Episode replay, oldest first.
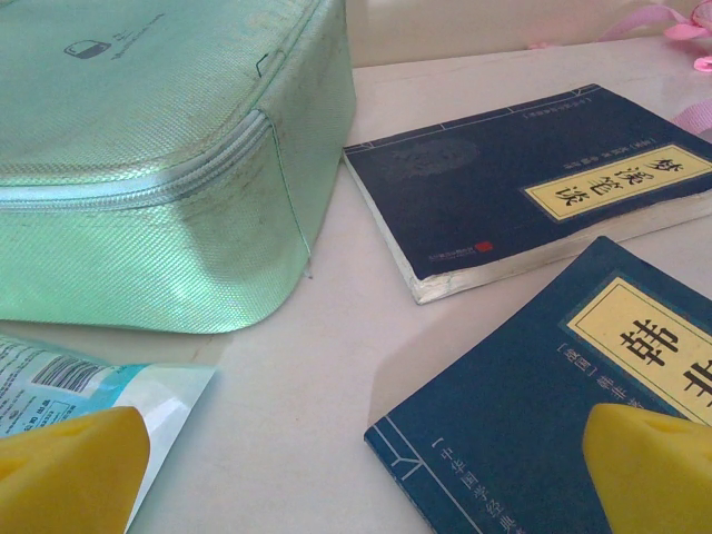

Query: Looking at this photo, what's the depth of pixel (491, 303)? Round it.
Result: around 0.20 m
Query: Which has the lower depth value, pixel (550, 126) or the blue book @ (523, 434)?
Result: the blue book @ (523, 434)
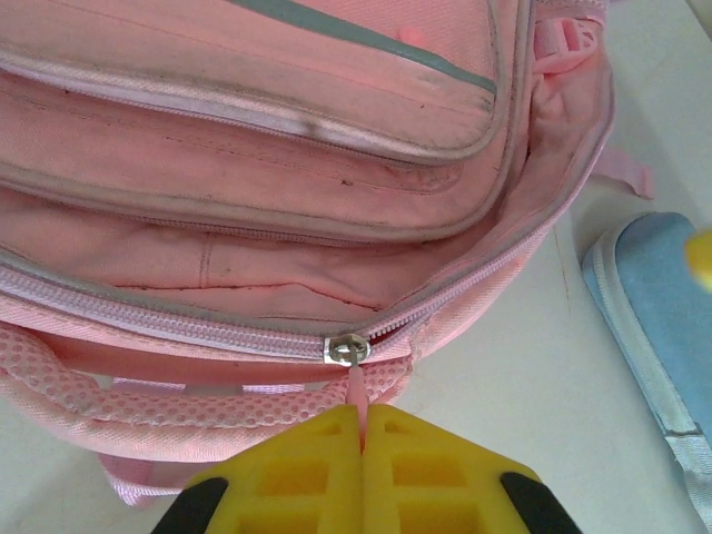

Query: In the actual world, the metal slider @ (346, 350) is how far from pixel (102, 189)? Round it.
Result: around 0.09 m
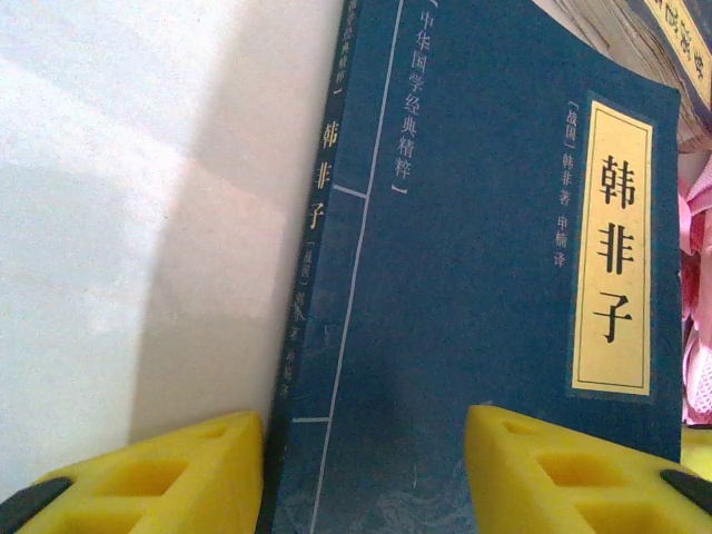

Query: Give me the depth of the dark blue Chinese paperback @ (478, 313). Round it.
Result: around 0.11 m
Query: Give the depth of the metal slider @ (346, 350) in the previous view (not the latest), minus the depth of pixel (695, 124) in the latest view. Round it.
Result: -0.07 m
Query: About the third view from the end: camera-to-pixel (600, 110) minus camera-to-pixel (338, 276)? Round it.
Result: around 0.06 m
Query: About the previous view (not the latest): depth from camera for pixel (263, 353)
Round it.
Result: around 0.13 m
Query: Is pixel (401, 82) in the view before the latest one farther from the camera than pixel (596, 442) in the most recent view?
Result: yes
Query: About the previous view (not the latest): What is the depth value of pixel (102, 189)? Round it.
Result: around 0.13 m
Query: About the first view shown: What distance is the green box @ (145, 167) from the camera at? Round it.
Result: around 0.14 m
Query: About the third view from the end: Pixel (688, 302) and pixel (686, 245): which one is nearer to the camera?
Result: pixel (688, 302)
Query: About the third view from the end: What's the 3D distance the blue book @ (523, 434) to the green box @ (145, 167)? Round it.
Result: around 0.15 m
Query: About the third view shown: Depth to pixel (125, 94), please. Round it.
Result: around 0.07 m
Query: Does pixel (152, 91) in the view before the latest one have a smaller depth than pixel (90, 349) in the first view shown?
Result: yes
